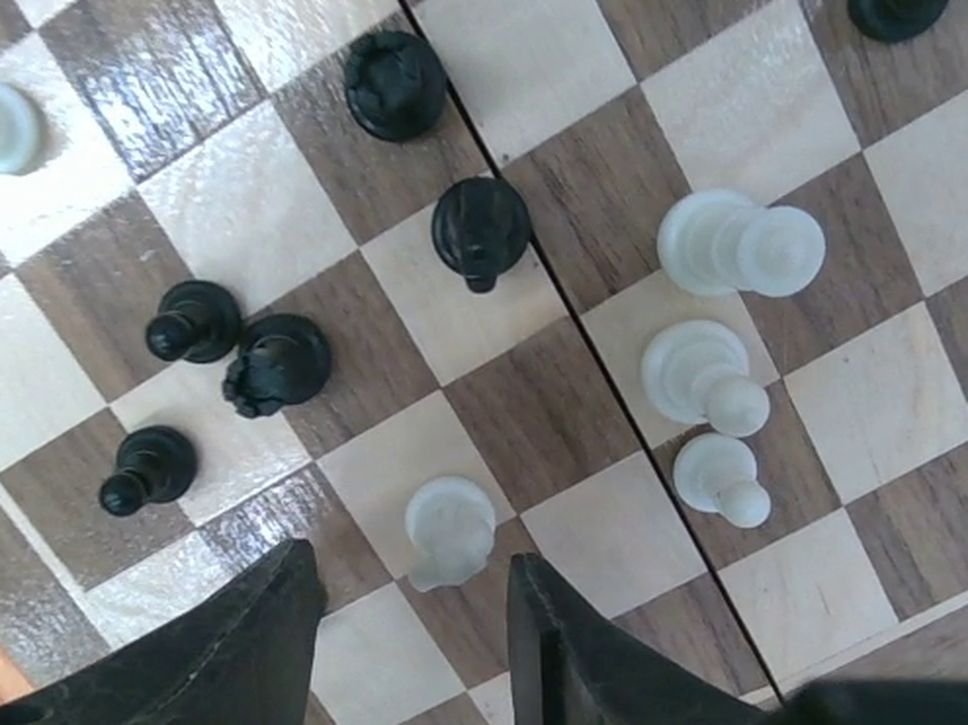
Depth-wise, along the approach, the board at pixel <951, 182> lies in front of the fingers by 5.4 centimeters.
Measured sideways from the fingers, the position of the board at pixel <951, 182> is 9.8 centimeters right.
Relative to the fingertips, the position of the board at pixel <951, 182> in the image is higher.
